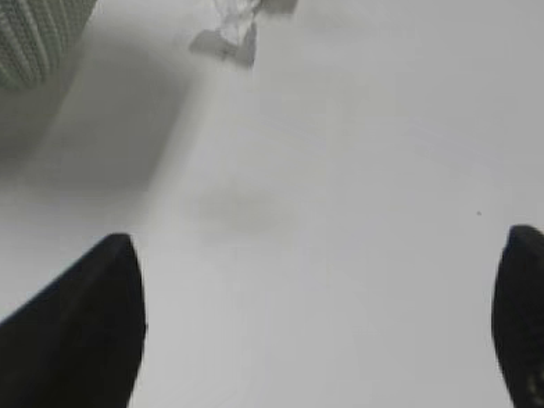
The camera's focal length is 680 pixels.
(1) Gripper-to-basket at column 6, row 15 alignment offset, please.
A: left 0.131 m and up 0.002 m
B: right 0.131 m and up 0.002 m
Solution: A
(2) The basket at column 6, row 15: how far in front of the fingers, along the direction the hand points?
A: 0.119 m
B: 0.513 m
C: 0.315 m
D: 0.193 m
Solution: D
